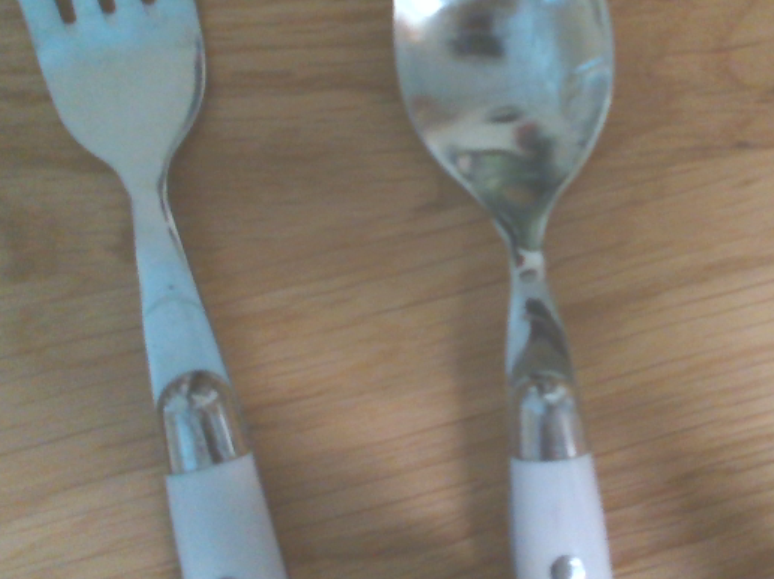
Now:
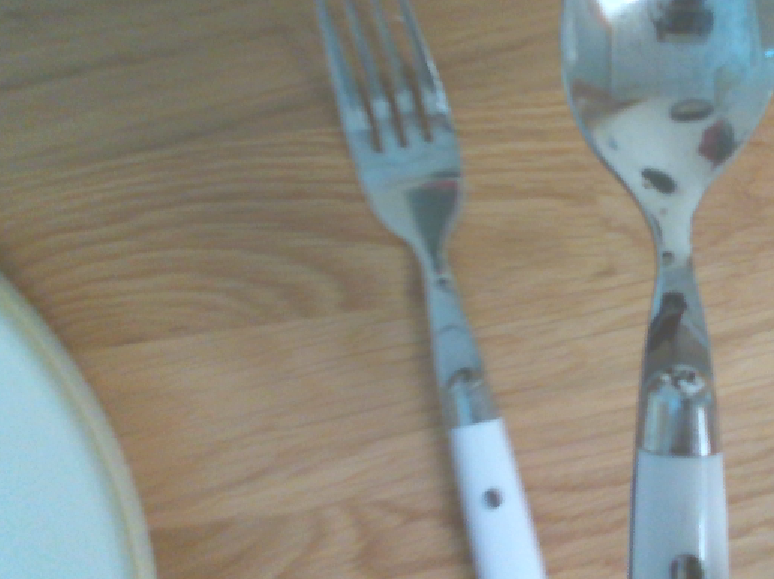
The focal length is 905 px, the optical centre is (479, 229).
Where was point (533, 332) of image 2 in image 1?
[316, 304]
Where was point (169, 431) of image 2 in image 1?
out of view
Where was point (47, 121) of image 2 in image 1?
out of view
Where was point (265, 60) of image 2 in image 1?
out of view
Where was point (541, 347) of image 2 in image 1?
[329, 328]
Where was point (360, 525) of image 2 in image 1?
out of view
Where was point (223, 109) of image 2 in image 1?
out of view
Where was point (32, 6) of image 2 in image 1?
out of view
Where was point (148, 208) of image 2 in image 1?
out of view
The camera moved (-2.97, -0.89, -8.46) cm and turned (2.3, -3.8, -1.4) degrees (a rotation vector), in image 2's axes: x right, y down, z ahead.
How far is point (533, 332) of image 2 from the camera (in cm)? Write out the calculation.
In image 1: (316, 304)
Lens distortion: small
With the camera's turn undone = (316, 304) rotated by (-2.3, 3.8, 1.4) degrees = (375, 337)
Shift in x = 375 - 533 = -158 px
Pixels from centre = 375 - 479 = -104 px
Depth = (focal length * move right - pixels from centre * move ahead) / shift = (905 * (-2.97) - (-104) * (-8.46)) / (-158) = (-2687.85 - 879.84) / (-158) = -3567.69 / (-158) = 22.6 cm
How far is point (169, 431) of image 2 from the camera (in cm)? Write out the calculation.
In image 1: out of view, so can't triangulate
Depth by eye ~ 22.0 cm
